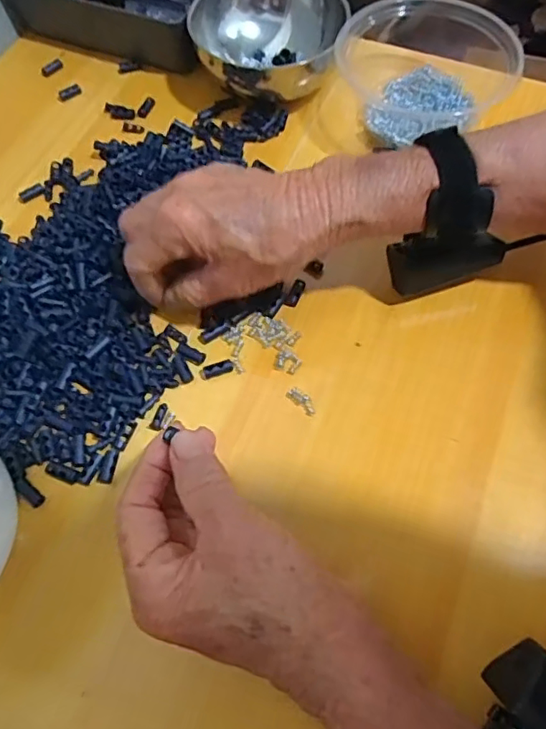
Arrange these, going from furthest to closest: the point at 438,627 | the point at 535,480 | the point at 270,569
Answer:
the point at 535,480, the point at 438,627, the point at 270,569

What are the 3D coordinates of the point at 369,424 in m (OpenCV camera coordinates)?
(0.061, 0.035, 0.333)

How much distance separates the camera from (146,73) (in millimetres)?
483

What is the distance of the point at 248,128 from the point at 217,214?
0.619 ft

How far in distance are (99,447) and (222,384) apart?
3.15 inches

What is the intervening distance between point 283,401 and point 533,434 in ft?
0.499

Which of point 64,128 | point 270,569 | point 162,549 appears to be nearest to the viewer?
point 270,569

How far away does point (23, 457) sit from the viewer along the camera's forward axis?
338mm

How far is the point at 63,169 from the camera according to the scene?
437 mm

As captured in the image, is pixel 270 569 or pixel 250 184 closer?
pixel 270 569

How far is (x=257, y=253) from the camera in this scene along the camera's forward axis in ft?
0.980

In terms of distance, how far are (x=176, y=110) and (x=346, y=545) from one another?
0.367 meters

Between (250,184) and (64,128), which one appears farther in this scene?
(64,128)

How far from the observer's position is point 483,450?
0.322 m

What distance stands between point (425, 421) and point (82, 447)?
204 millimetres

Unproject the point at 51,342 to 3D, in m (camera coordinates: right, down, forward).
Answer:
(-0.135, -0.014, 0.357)

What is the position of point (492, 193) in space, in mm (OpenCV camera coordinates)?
(121, -93, 288)

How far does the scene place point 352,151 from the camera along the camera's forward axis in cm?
43.7

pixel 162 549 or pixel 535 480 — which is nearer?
pixel 162 549

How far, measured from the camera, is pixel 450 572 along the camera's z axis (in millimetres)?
293

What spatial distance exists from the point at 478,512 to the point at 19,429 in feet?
0.885

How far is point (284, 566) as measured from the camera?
8.84 inches

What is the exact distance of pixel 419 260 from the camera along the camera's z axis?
34.0 cm
